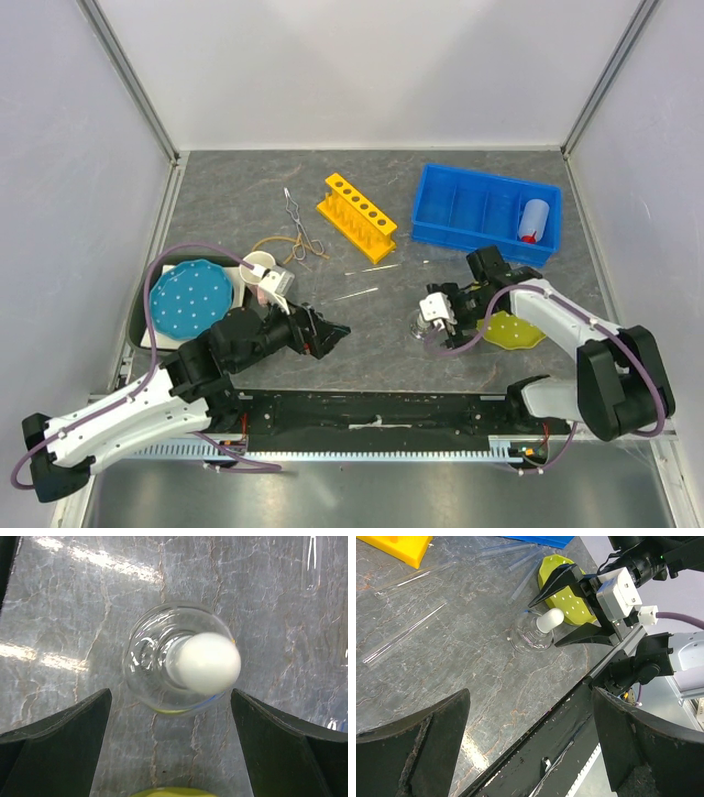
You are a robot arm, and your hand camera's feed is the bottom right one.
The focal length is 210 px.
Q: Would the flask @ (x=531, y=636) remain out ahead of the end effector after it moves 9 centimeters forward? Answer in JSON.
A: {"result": true}
